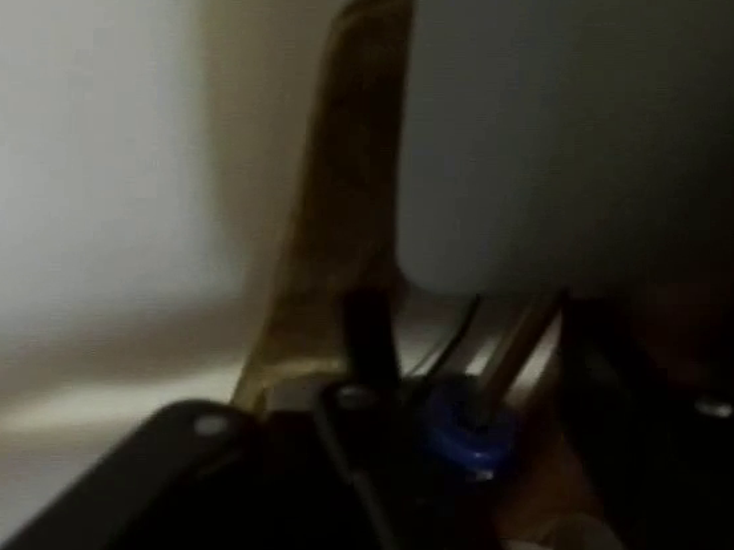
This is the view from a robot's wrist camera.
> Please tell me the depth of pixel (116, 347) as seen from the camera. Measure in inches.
7
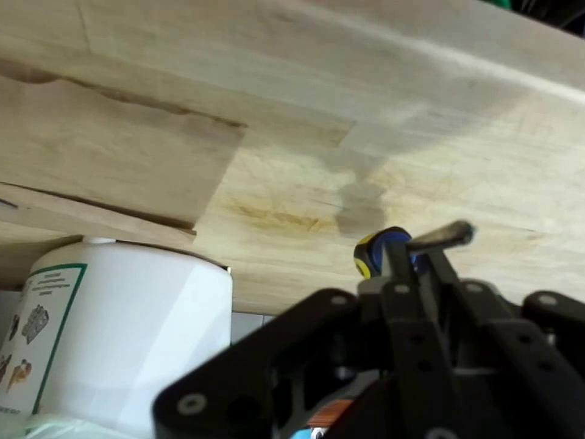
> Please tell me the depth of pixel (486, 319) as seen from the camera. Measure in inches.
4
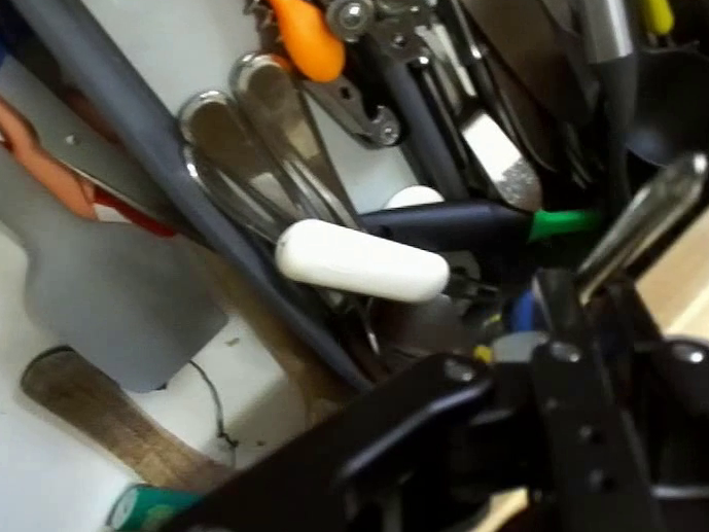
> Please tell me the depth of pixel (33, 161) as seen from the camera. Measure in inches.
12
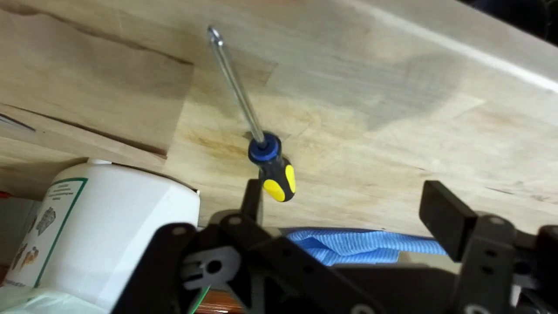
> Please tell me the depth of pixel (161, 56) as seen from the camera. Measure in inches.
6
